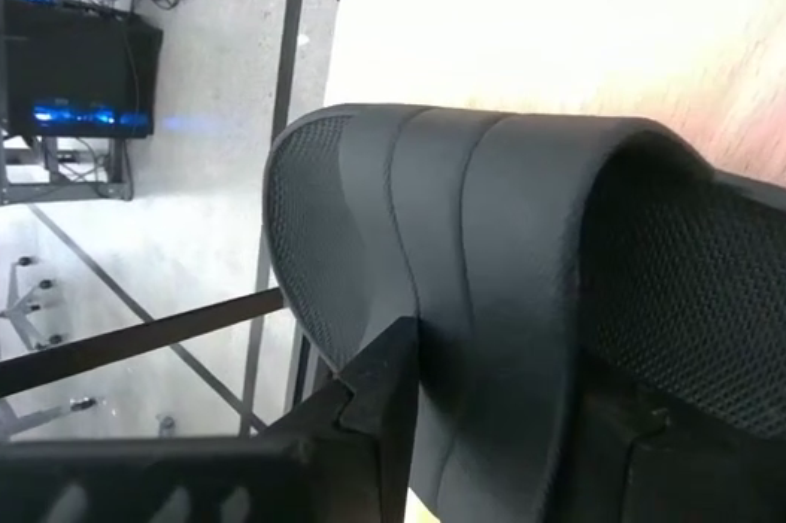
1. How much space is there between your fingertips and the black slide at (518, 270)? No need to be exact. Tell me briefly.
Measured from the fingertips, the black slide at (518, 270) is 4 cm away.
